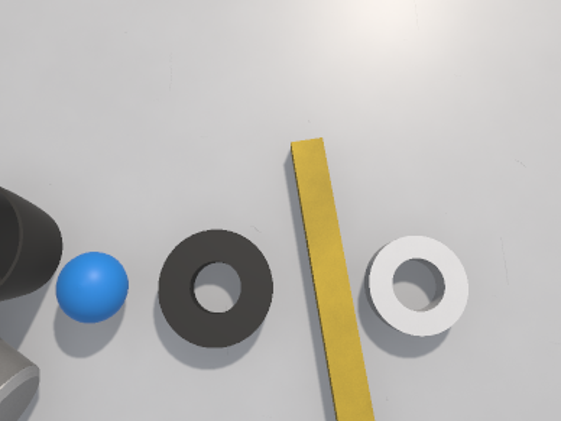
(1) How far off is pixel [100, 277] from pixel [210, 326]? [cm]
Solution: Approx. 7.2 centimetres.
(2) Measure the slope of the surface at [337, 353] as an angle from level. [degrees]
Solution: Approx. 0 degrees.
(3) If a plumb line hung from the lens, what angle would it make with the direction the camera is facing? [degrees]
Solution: Approx. 8 degrees.
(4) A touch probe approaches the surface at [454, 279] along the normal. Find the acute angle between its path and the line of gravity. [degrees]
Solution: Approx. 0 degrees.
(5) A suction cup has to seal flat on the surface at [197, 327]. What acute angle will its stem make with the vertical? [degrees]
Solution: Approx. 0 degrees.
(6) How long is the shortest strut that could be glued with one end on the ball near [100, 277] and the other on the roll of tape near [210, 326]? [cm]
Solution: Approx. 1.9 centimetres.
